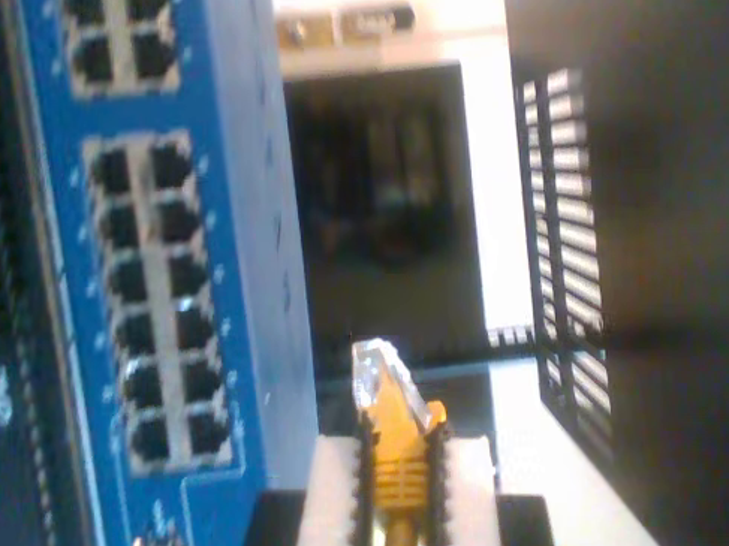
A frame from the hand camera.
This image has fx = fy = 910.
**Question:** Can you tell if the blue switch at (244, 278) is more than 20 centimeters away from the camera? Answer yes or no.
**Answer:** yes

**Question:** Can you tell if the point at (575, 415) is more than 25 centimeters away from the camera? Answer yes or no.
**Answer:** yes

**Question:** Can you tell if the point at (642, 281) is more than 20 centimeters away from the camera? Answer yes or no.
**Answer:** yes

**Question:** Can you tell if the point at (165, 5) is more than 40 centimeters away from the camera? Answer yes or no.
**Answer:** no

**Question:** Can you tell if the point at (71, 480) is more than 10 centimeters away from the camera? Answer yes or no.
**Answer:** yes

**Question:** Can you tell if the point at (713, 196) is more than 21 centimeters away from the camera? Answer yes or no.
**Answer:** yes

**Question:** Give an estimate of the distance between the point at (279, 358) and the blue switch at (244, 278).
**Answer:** That's roughly 5.5 centimeters.

